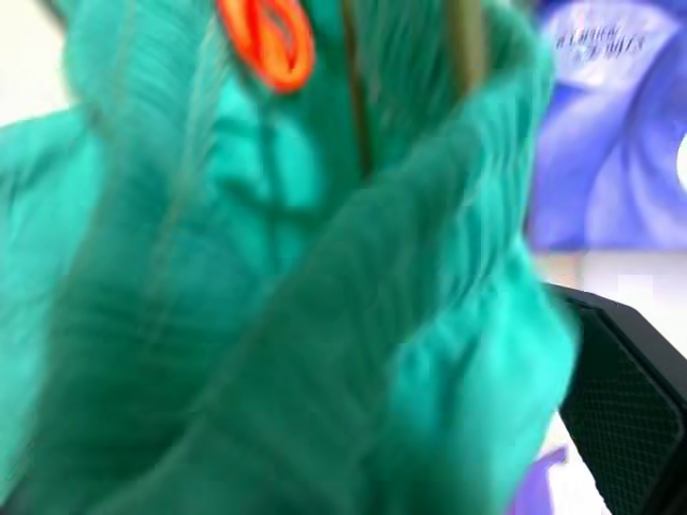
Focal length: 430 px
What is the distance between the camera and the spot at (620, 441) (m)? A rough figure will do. 0.07m.
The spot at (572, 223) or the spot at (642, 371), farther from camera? The spot at (572, 223).
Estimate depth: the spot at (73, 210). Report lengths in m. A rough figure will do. 0.15m.
